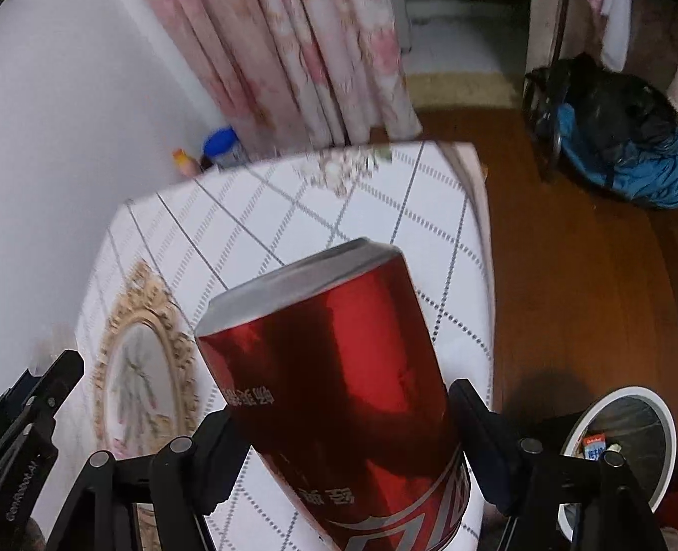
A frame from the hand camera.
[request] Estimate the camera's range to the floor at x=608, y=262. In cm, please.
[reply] about 57.7 centimetres
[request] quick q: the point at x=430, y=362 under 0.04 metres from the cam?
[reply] no
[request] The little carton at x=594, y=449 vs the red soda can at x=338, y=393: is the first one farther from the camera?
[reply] yes
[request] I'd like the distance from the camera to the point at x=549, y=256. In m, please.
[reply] about 0.634 metres
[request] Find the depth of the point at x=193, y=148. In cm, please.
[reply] about 100.5 centimetres
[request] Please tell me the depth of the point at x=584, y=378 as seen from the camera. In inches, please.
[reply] about 19.4 inches
